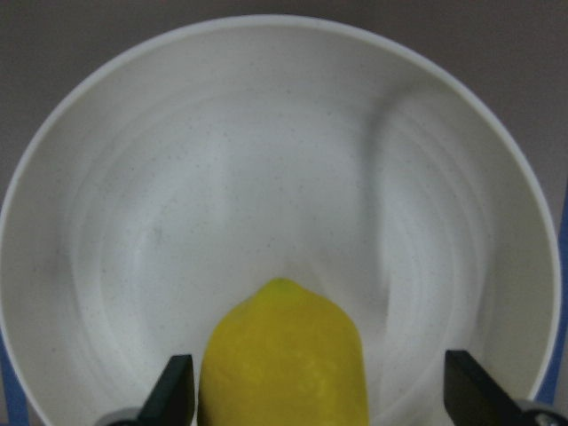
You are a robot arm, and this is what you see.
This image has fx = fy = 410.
* **hand-frame displacement to the round plate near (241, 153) (inches):** left 1 / up 3 / forward 0
* **left or right from the gripper to the lemon:** left
